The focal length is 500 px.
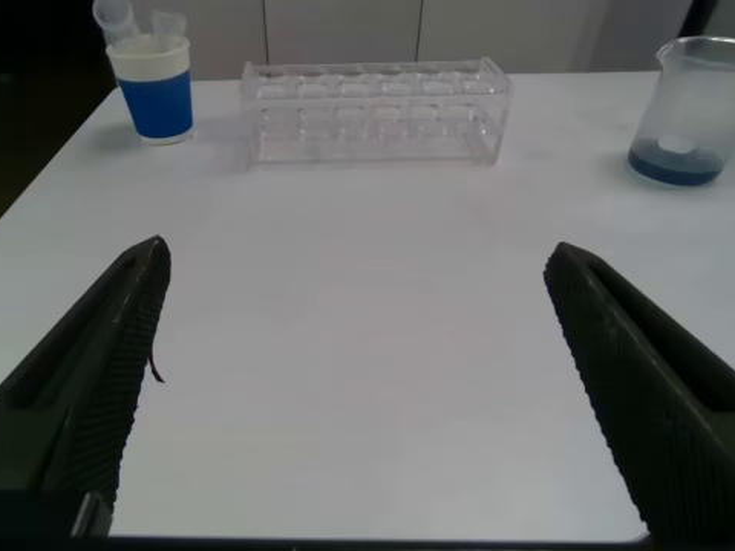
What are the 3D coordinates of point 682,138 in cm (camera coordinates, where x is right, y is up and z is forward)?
(26.0, 11.4, 44.0)

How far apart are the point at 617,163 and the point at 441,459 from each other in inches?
14.61

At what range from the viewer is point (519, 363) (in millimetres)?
297

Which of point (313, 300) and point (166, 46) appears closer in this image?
point (313, 300)

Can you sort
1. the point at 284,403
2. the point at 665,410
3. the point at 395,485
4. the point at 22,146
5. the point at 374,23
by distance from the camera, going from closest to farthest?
the point at 665,410, the point at 395,485, the point at 284,403, the point at 374,23, the point at 22,146

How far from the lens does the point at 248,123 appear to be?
0.440 metres

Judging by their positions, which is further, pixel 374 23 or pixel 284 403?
pixel 374 23

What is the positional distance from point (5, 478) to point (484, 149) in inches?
18.64

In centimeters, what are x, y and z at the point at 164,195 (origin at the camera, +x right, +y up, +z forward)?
(-17.8, 7.1, 41.6)

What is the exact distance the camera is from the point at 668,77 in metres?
0.424

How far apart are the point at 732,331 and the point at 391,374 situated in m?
0.216

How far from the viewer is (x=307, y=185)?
436 mm

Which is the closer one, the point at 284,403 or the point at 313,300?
the point at 284,403

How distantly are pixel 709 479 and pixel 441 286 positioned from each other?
0.888 ft

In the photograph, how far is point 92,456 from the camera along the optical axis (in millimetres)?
71

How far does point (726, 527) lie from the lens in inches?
2.77

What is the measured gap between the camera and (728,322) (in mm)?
335

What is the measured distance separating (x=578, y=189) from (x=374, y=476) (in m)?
0.327

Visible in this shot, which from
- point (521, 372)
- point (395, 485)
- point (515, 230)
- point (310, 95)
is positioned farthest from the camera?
point (310, 95)

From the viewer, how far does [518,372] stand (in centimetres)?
29.2

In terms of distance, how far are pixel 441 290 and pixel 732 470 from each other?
271mm

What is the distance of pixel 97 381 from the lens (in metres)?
0.074

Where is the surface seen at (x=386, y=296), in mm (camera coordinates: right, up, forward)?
(12, -14, 333)
